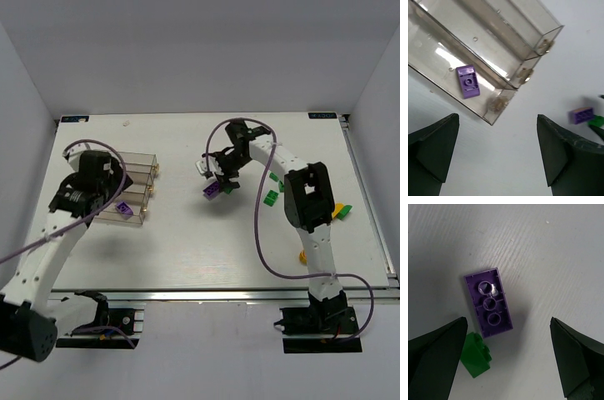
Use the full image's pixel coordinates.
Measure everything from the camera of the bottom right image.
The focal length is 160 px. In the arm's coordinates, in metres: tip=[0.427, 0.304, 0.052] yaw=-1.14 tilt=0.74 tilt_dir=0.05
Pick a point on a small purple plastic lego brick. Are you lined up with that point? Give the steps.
Small purple plastic lego brick: pixel (488, 303)
Where the gripper would land if lowered straight down: (504, 316)
Offset right in the image ≈ -0.015 m
Offset up in the image ≈ 0.015 m
Image right, in the arm's axes = (cos(yaw), sin(yaw)) = (cos(-1.14), sin(-1.14)) = (0.418, -0.909)
Image up, in the arm's axes = (-sin(yaw), cos(yaw)) = (0.909, 0.418)
Move = offset right * image right + offset up * image up = -0.015 * (0.418, -0.909) + 0.015 * (0.909, 0.418) = (0.007, 0.020) m
Goal = tip + move = (0.427, 0.304) + (0.007, 0.020) = (0.434, 0.324) m
Length of the move = sqrt(0.007^2 + 0.020^2) = 0.021 m
Lined up (within 0.02 m)? 0.021 >= 0.02, so no
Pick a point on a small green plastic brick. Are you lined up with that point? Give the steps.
Small green plastic brick: pixel (477, 358)
Where the gripper would land if lowered straight down: (504, 316)
Offset right in the image ≈ -0.029 m
Offset up in the image ≈ -0.037 m
Image right, in the arm's axes = (cos(yaw), sin(yaw)) = (cos(-1.14), sin(-1.14)) = (0.418, -0.909)
Image up, in the arm's axes = (-sin(yaw), cos(yaw)) = (0.909, 0.418)
Move = offset right * image right + offset up * image up = -0.029 * (0.418, -0.909) + (-0.037) * (0.909, 0.418) = (-0.046, 0.011) m
Goal = tip + move = (0.427, 0.304) + (-0.046, 0.011) = (0.381, 0.315) m
Length of the move = sqrt((-0.046)^2 + 0.011^2) = 0.047 m
Lined up (within 0.02 m)? 0.047 >= 0.02, so no
